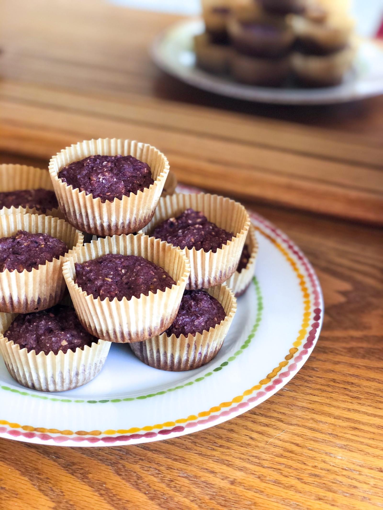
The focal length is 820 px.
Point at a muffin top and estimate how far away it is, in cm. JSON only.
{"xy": [121, 277], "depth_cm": 45.3}
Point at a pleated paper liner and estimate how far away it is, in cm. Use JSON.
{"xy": [134, 308], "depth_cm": 43.4}
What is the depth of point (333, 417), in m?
0.46
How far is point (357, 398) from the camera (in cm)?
47.6
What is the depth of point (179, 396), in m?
0.45
